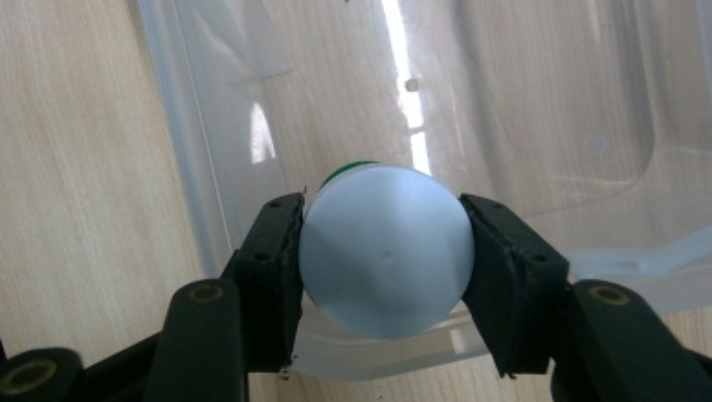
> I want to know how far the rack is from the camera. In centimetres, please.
Not in view
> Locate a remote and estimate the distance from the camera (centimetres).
Not in frame
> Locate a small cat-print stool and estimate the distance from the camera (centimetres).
No small cat-print stool visible
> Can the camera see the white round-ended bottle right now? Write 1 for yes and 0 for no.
1
